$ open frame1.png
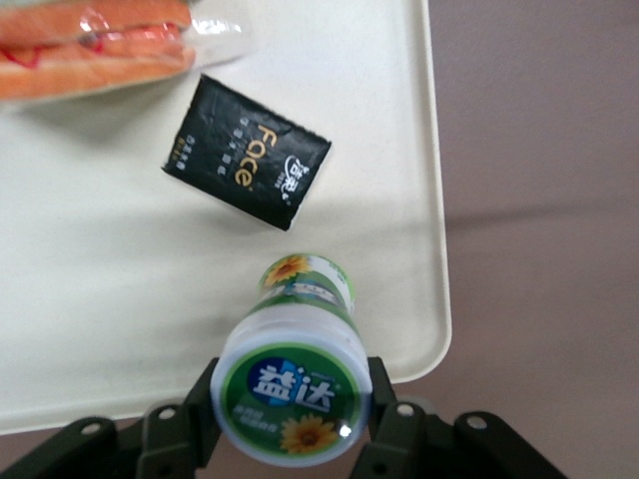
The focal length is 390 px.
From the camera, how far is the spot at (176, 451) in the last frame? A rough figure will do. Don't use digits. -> eight centimetres
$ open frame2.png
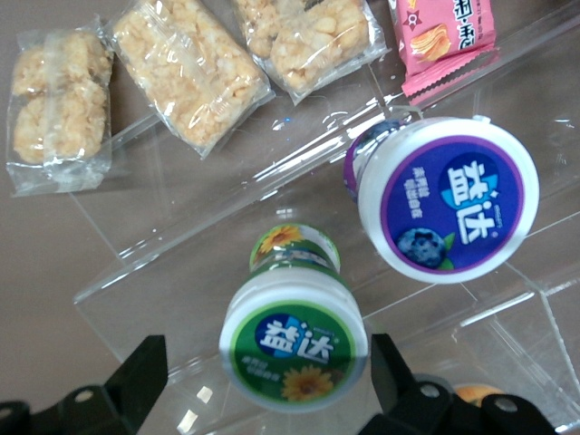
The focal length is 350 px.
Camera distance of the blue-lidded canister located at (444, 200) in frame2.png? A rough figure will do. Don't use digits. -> eleven centimetres
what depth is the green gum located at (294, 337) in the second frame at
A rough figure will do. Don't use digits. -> twelve centimetres
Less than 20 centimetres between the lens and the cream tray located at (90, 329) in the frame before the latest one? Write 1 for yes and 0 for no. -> 0
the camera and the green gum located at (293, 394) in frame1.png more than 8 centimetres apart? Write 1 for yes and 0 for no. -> 1
